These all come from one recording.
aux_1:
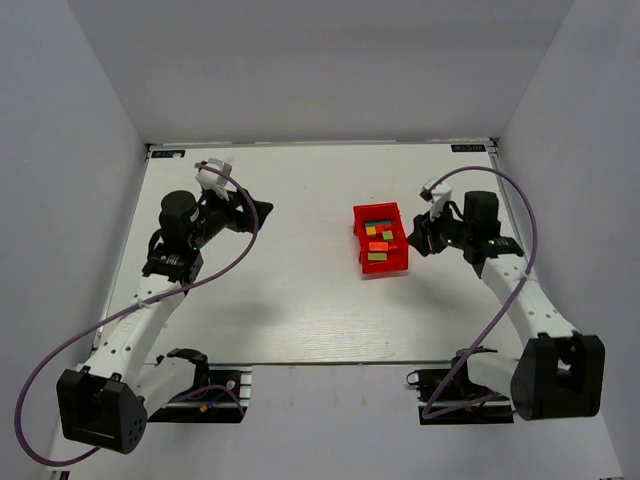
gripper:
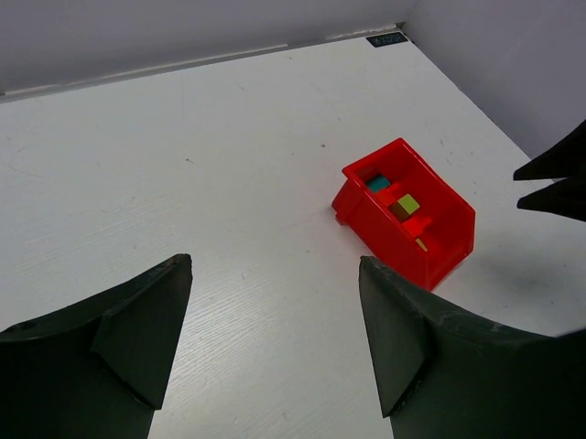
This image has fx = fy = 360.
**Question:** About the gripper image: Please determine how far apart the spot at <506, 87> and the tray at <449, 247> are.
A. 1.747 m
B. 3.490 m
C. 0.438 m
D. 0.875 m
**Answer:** C

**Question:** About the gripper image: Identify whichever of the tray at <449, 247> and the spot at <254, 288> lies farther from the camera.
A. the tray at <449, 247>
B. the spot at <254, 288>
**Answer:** A

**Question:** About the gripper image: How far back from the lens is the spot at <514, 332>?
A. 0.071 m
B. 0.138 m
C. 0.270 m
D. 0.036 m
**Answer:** A

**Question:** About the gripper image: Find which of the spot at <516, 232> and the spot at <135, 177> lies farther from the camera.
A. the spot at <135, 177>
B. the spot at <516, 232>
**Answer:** B

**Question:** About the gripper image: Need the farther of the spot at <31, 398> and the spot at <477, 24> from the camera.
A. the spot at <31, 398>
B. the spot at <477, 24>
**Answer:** B

